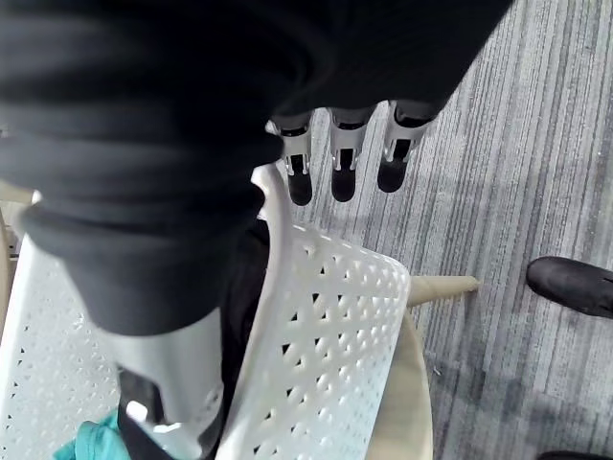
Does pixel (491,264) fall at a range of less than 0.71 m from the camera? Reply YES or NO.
YES.

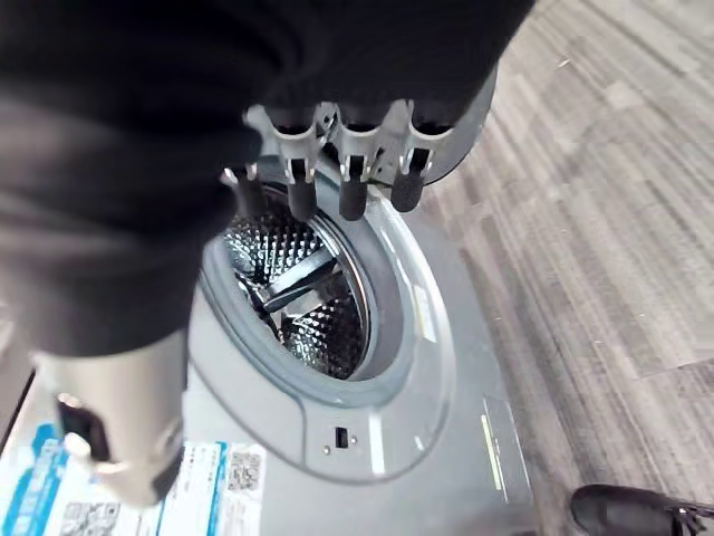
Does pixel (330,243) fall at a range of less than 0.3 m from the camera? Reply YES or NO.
NO.

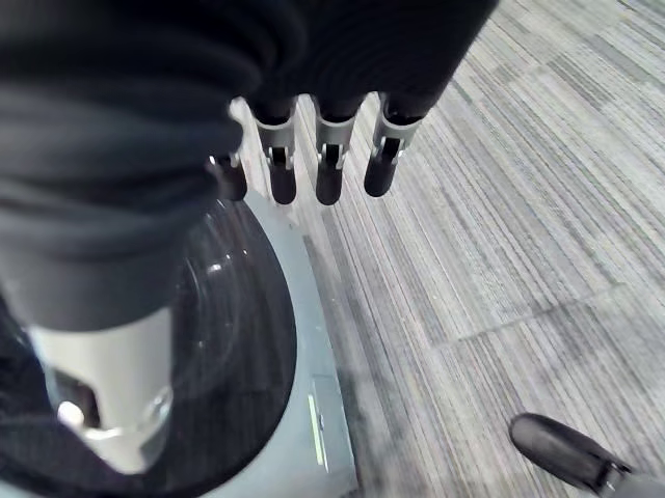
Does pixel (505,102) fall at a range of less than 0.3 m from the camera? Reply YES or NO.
NO.

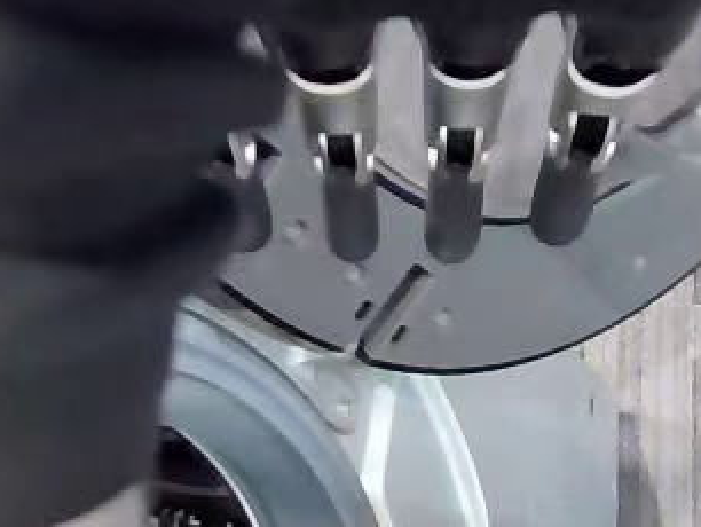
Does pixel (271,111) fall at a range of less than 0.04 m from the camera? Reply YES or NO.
NO.

